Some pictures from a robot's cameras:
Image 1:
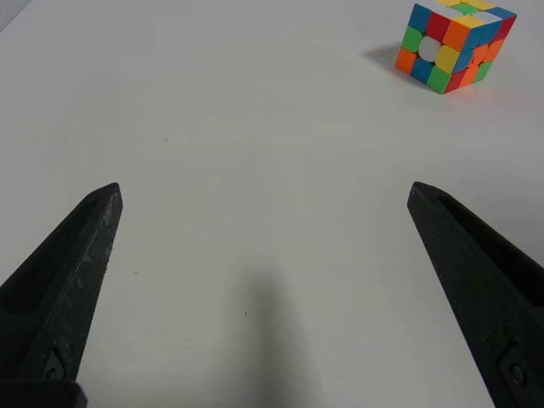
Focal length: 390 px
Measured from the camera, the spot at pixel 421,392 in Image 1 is 6.9 inches away.
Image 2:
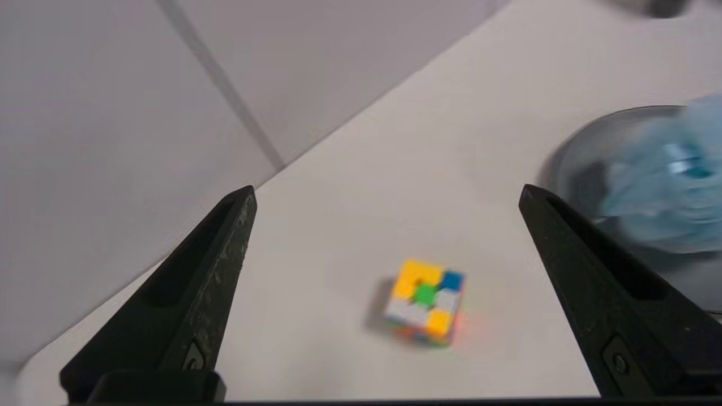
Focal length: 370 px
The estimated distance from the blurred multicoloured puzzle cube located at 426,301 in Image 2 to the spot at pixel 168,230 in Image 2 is 13.7 inches.
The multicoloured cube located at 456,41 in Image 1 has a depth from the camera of 12.1 inches.
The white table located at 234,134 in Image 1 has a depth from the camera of 11.0 inches.
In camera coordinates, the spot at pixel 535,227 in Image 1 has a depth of 9.6 inches.
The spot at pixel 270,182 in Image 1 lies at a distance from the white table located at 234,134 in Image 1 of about 2.1 inches.
